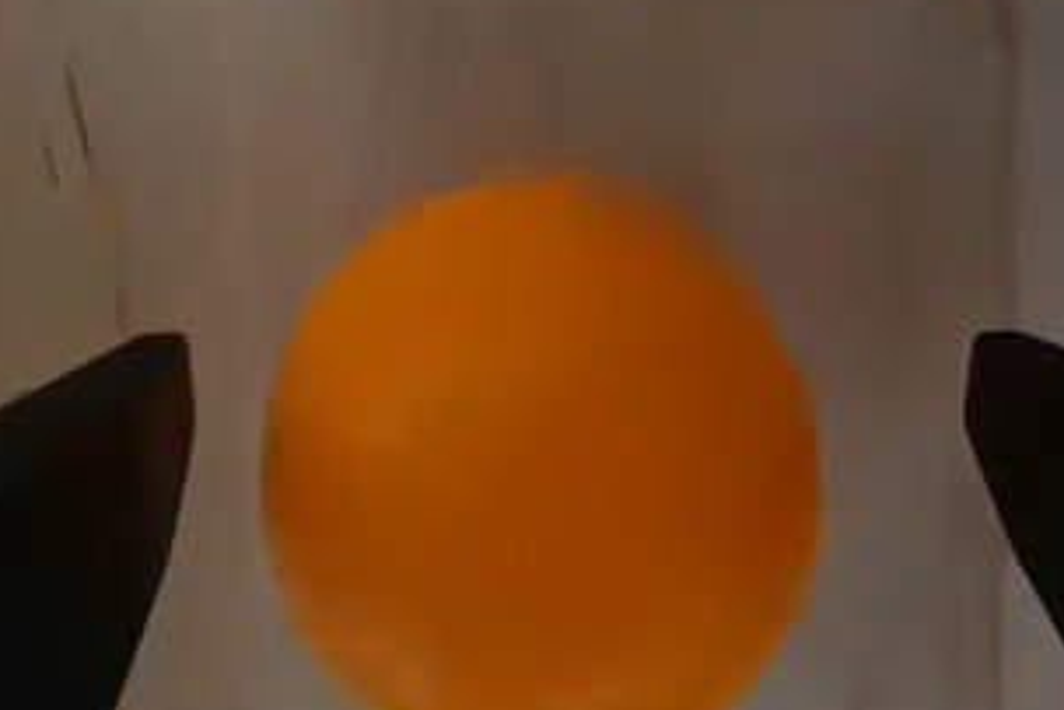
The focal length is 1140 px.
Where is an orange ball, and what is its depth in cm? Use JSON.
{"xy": [544, 491], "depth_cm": 9.2}
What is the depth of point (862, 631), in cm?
14.1
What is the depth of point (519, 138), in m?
0.131
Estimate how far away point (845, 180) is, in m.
0.131
